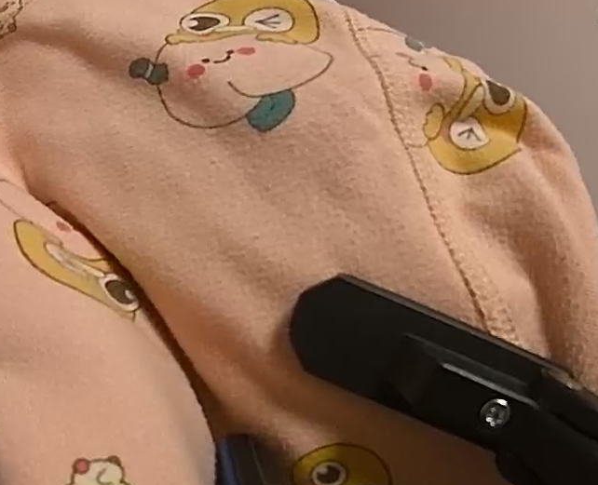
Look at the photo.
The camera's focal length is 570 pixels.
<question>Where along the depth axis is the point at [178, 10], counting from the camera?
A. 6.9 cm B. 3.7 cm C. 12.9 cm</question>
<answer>C</answer>
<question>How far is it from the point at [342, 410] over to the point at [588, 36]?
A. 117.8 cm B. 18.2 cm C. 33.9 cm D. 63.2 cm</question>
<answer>A</answer>
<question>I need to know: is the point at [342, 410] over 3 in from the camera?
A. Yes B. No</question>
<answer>A</answer>
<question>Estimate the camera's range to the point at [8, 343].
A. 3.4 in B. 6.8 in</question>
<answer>A</answer>
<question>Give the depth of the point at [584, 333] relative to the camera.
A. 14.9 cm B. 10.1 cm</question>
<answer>B</answer>
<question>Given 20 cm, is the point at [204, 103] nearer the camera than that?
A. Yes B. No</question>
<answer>A</answer>
